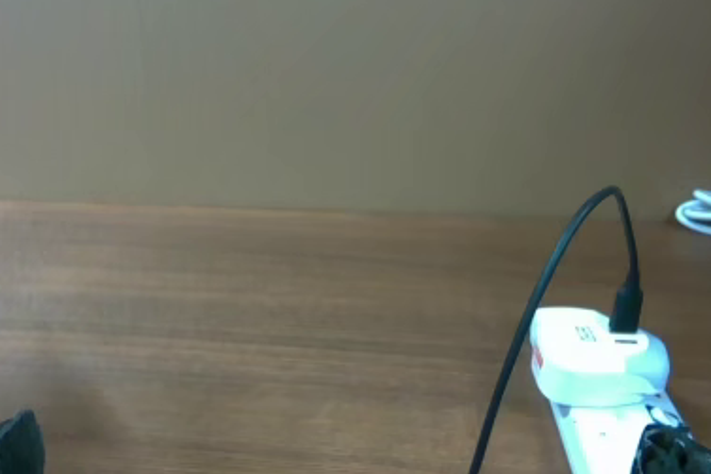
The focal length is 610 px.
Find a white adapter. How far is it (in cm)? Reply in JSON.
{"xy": [598, 367], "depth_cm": 33.0}
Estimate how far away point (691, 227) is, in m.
0.62
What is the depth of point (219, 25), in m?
0.57
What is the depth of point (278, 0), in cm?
56.0
